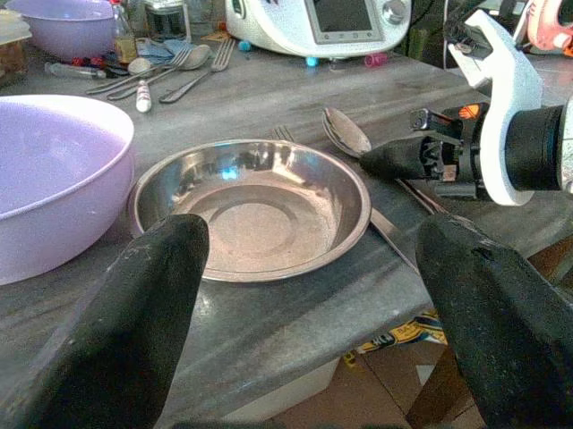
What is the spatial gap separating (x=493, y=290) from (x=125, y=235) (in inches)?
8.21

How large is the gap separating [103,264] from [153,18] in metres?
0.493

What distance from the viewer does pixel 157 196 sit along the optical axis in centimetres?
22.5

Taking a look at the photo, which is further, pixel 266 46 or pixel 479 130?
pixel 266 46

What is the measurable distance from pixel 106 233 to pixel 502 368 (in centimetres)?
21.7

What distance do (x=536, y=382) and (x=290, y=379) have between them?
12.7 cm

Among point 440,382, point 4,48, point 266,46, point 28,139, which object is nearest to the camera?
point 28,139

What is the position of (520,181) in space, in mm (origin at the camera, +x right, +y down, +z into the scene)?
(121, -17, 191)

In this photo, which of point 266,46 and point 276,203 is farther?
point 266,46

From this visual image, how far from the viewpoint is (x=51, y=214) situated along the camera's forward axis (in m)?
0.150

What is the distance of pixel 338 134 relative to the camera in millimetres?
338

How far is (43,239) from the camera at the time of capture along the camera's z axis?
0.157 m

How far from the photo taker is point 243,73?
0.496 metres

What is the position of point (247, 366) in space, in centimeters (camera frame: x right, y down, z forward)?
(-2.0, 7.0, 16.4)

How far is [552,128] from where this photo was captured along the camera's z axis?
17.4 centimetres

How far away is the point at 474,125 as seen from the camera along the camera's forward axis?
206 millimetres

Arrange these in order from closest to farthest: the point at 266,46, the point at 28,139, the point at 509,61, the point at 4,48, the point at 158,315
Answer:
the point at 158,315
the point at 509,61
the point at 28,139
the point at 4,48
the point at 266,46

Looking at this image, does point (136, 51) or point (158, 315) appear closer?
point (158, 315)

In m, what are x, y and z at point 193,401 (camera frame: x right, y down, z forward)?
(-0.041, 0.079, 0.151)

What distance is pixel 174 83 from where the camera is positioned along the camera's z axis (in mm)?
450

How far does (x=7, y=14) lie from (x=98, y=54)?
0.101m

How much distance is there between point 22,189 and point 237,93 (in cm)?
27.1

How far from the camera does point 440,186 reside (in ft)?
0.768
